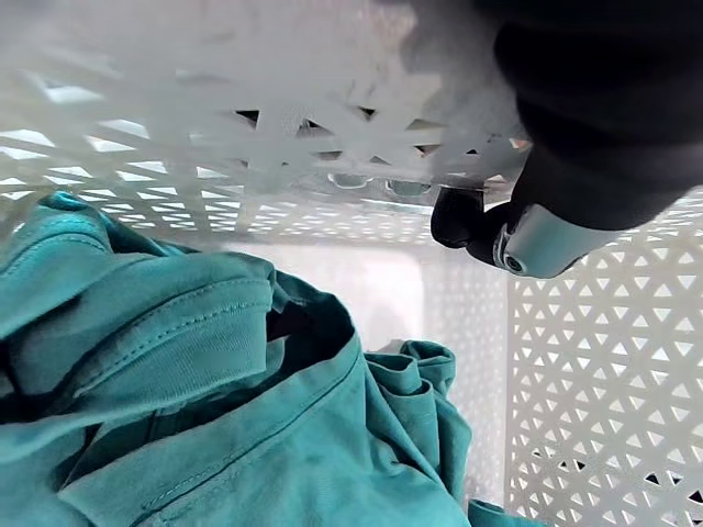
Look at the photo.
[request] What is the Euclidean distance between the point at 93,497 and the point at 211,222? Use centimeters.
[reply] 10.3
[request] How much is the distance from the point at 58,320 to the point at 537,152? Use centimeters.
[reply] 12.0
[request] Could you work out the distance between the point at 420,83 and the point at 408,340? Use centimeters.
[reply] 19.8
[request] Which object has the greater depth, the point at 420,83 or the point at 211,222?
[reply] point at 211,222
[request] Tell me which of the point at 19,104 and the point at 537,152 sits nearer to the lens.
[reply] point at 19,104
[request] closer to camera: the point at 408,340 or the point at 93,497?
[reply] point at 93,497
[request] Please report the distance between the lens and the point at 58,320. Use centimeters.
[reply] 7.4
